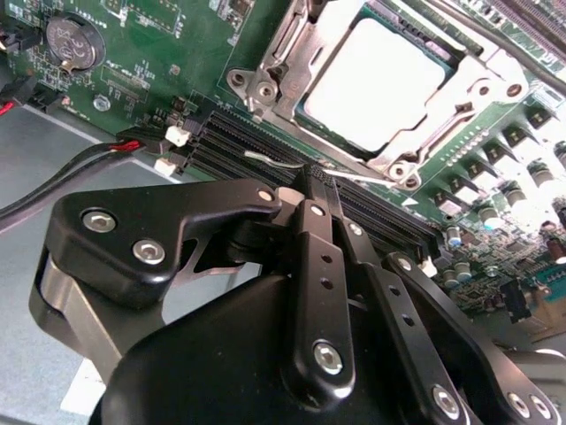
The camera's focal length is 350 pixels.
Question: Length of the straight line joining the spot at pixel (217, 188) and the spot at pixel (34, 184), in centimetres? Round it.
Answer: 9cm

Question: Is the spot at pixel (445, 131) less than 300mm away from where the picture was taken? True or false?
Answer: true

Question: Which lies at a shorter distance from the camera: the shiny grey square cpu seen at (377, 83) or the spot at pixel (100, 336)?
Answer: the spot at pixel (100, 336)

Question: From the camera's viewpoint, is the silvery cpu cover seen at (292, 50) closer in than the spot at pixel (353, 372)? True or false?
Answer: false

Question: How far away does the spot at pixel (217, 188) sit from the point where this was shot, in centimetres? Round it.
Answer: 11cm

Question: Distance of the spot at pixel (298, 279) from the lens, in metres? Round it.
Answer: 0.08m

